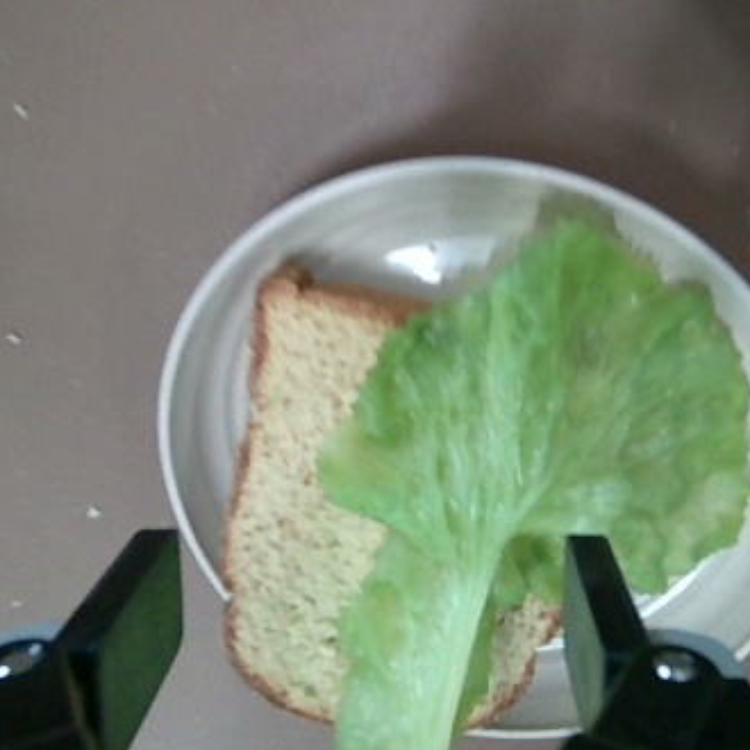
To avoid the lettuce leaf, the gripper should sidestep left.
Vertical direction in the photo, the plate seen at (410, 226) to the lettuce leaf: down.
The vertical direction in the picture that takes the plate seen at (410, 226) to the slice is down.
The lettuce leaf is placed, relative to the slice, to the right in this shot.
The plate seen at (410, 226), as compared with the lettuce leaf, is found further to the left in the image.
